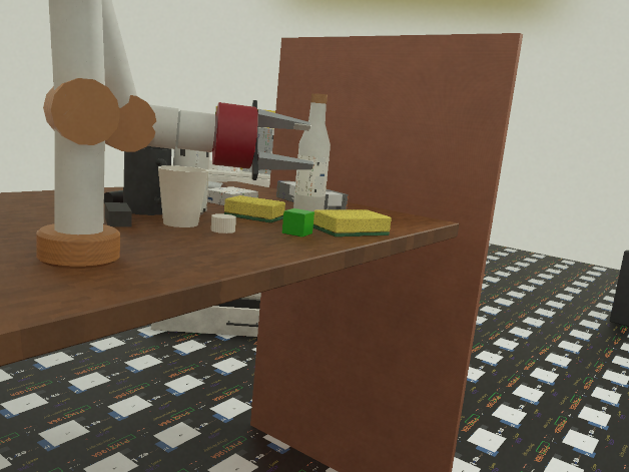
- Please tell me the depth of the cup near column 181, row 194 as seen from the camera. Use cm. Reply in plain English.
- Somewhere near 86.4 cm.
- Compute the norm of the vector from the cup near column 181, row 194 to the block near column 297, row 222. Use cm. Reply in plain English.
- It comes to 18.6 cm.
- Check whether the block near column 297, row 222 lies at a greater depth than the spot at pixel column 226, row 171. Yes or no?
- no
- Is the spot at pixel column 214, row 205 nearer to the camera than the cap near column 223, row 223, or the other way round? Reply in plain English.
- Going with the cap near column 223, row 223.
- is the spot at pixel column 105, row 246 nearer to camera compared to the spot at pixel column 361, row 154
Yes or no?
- yes
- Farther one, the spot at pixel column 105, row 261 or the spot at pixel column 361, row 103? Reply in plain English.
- The spot at pixel column 361, row 103, by depth.
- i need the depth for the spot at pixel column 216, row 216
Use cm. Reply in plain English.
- Looks like 87.2 cm.
